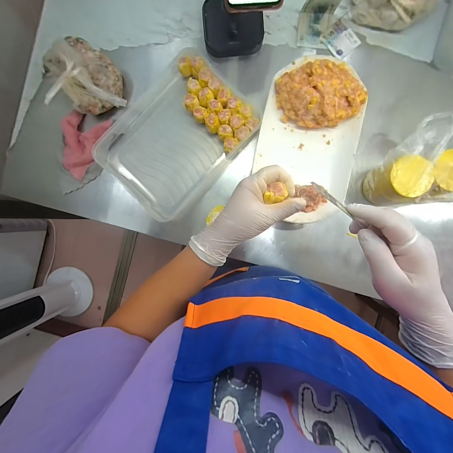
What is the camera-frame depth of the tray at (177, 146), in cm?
45.4
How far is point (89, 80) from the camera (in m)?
0.392
